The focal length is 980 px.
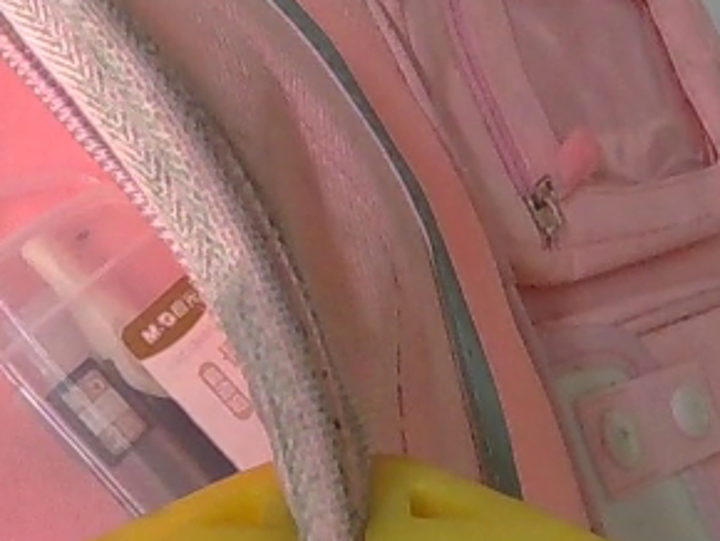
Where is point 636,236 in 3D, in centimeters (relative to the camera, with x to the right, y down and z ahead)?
(8.7, -1.1, 31.5)

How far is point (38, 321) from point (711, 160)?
0.239 m

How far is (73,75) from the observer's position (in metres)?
0.081

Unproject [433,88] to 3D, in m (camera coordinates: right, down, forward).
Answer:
(0.022, -0.055, 0.293)

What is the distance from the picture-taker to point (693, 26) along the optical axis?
14.06 inches

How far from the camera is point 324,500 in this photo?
0.239 ft

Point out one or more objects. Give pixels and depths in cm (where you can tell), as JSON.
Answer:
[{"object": "backpack", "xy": [636, 167], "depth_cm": 33.0}, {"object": "clear plastic pencil case", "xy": [103, 341]}]

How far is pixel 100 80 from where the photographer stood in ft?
0.261

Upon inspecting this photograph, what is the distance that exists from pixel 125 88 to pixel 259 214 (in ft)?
0.050

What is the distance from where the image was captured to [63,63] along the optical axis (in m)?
0.081

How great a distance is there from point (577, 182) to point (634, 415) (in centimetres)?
7.3

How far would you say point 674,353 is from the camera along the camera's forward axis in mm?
311

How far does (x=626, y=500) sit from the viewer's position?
28.7 centimetres

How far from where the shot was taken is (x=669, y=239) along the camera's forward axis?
32.0 centimetres
